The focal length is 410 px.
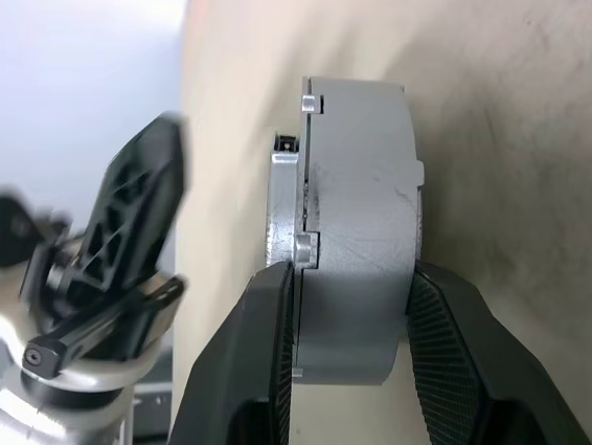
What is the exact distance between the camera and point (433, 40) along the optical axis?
4.99 inches

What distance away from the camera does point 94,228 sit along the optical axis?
15.8cm

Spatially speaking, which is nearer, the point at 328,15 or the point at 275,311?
the point at 275,311

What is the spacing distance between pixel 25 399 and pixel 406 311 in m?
0.176

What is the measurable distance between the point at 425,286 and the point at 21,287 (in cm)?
16.5

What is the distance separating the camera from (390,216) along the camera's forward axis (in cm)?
8.8

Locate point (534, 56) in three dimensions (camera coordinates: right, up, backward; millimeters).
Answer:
(55, 38, -94)

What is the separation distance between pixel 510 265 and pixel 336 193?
4.7 centimetres

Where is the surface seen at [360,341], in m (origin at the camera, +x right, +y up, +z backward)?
(0.015, -0.027, -0.093)

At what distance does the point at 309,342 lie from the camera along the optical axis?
0.094 m

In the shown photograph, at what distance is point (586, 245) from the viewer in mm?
82

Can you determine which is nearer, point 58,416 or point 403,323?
point 403,323

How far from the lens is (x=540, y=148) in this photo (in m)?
0.092

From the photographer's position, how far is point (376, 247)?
8.7cm

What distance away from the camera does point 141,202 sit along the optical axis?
0.151 meters

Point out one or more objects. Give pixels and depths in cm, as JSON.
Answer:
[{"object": "motor housing", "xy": [362, 227], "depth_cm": 8.7}]

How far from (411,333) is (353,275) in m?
0.018

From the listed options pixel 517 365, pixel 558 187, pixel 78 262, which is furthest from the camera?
pixel 78 262
